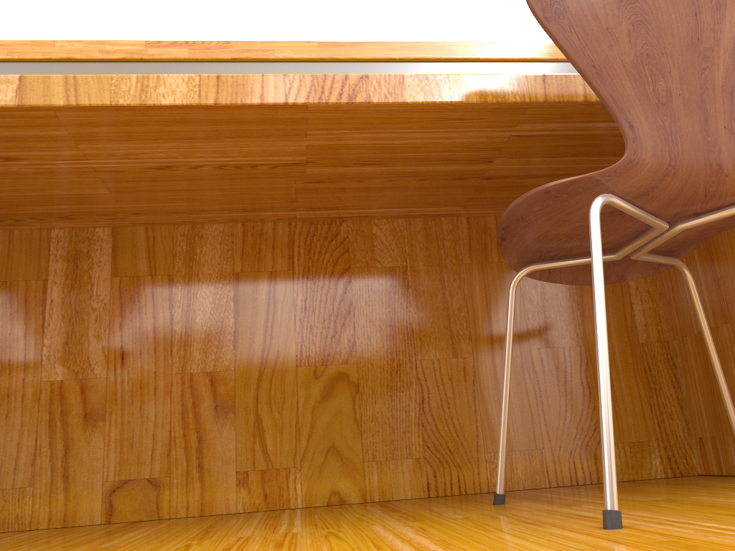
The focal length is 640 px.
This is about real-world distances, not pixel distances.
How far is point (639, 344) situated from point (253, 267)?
2.65 ft

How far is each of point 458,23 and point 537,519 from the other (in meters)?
4.52

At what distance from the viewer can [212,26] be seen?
484 centimetres

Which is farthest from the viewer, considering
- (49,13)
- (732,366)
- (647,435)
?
(49,13)

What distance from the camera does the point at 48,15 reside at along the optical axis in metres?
4.82

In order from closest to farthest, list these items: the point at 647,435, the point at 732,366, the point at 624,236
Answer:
the point at 624,236 < the point at 732,366 < the point at 647,435

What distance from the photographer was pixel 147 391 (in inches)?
46.8

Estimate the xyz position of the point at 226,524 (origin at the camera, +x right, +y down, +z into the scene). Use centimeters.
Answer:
(-21, 37, 93)

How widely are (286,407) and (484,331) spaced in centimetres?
42

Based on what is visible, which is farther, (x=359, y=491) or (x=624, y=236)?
(x=359, y=491)

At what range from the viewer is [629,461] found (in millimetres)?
1244

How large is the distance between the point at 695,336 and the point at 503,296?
0.37 meters

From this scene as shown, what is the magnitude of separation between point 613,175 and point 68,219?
0.98 metres

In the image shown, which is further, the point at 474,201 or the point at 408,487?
the point at 474,201

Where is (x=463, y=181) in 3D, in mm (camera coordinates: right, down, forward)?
(177, -173, 1178)

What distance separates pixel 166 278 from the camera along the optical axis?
4.11ft

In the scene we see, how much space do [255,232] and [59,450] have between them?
21.2 inches

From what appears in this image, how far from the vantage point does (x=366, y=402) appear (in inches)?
48.2

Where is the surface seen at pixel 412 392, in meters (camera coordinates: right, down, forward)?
(0.09, 0.23, 1.24)

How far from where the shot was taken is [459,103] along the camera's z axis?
913 mm

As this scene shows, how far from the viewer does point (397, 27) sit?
4749mm

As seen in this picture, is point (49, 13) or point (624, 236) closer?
point (624, 236)

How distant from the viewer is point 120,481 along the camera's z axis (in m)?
1.14
